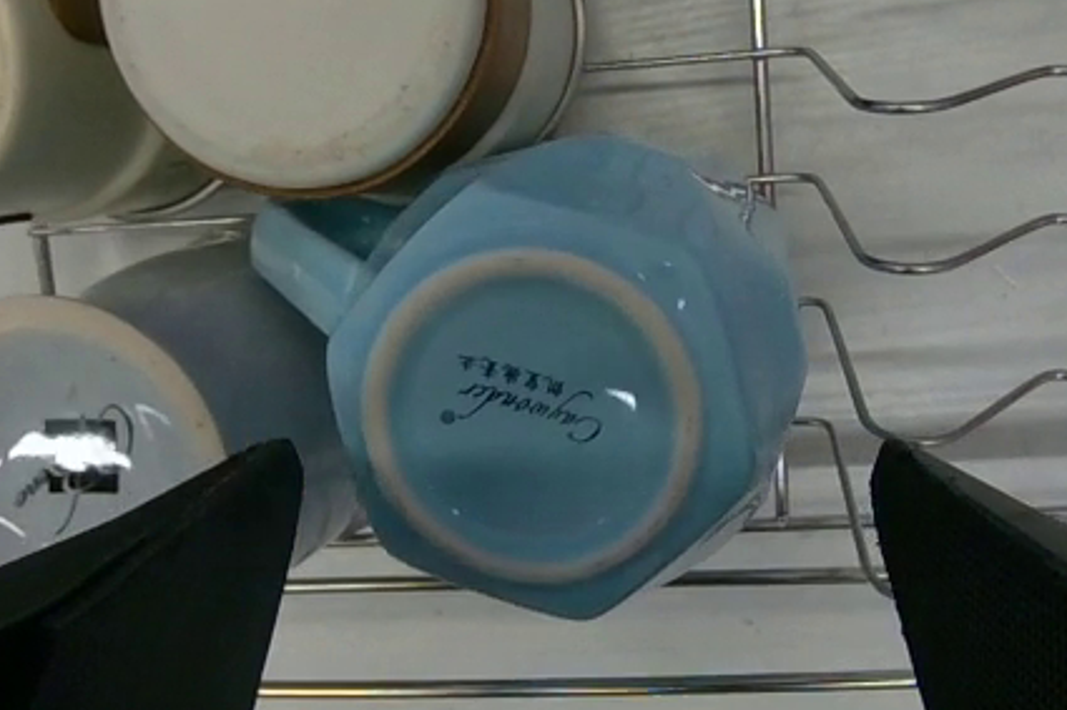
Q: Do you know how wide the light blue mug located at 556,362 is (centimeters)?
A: Approximately 6.9 cm.
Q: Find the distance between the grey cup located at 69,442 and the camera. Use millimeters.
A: Approximately 165 mm.
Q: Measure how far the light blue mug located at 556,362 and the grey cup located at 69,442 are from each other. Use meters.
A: Approximately 0.092 m.
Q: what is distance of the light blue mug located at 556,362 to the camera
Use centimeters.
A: Approximately 13.0 cm.
